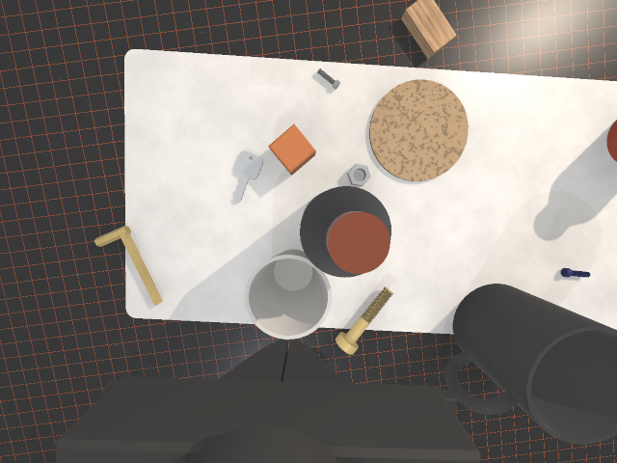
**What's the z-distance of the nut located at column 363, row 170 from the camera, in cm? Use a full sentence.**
Along the camera's viewing axis, the nut located at column 363, row 170 is 28.6cm out.

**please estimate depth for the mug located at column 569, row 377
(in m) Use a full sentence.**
In this image, the depth of the mug located at column 569, row 377 is roughly 0.259m.

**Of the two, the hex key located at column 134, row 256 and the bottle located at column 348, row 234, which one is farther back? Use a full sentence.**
Between the hex key located at column 134, row 256 and the bottle located at column 348, row 234, the object deeper in the scene is the hex key.

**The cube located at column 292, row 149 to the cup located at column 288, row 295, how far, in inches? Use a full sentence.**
The straight-line distance between the cube located at column 292, row 149 and the cup located at column 288, row 295 is 5.5in.

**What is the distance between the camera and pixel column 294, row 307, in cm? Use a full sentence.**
Along the camera's viewing axis, pixel column 294, row 307 is 26.8cm out.

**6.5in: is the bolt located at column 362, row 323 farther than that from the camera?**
Yes

